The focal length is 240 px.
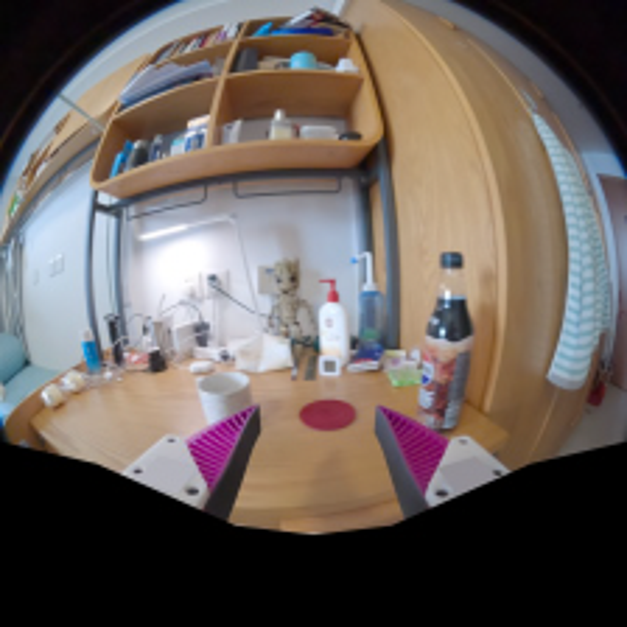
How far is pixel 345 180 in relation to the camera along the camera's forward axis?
74.0 cm

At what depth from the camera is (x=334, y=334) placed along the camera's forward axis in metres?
0.549

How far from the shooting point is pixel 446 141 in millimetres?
307

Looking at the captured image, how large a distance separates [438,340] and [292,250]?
585 mm

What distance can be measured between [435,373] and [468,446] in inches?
7.96

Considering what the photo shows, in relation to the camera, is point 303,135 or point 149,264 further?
point 149,264

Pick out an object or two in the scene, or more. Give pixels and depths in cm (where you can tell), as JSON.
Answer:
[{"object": "white spray bottle", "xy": [334, 328], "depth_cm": 54.8}, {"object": "small round red coaster", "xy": [328, 415], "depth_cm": 36.0}, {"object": "white cup", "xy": [222, 396], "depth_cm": 29.9}, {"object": "red cap", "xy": [331, 295], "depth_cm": 55.2}, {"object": "wooden desk", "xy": [113, 426]}]

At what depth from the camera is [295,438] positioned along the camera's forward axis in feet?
1.015

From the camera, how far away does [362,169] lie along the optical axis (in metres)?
0.633

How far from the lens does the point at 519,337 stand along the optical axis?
10.31 inches

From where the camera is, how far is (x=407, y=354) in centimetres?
57.6

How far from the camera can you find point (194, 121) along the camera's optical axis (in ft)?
1.408

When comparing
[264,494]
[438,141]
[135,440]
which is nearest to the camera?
[264,494]

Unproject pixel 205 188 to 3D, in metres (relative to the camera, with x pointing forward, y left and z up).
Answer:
(0.577, 0.309, 0.348)

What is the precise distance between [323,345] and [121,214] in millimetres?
836

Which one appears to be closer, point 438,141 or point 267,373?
point 438,141

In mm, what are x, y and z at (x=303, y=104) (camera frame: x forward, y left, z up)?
(581, 37, 682)

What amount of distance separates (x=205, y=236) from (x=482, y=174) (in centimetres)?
75.4
